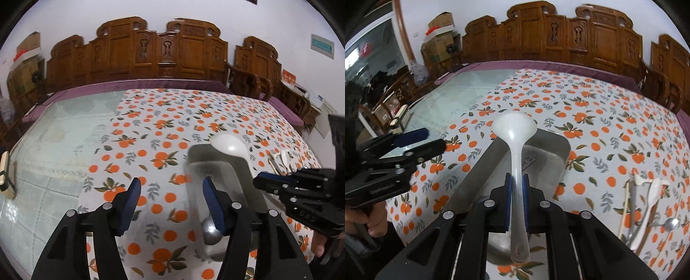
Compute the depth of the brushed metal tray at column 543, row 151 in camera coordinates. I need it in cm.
25.2 centimetres
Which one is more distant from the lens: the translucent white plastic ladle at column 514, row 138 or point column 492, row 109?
point column 492, row 109
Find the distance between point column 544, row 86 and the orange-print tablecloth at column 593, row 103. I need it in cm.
18.5 centimetres
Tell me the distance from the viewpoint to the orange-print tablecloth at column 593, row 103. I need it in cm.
34.0 centimetres
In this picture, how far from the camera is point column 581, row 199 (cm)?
18.5 centimetres
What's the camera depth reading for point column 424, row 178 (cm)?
25.4 centimetres
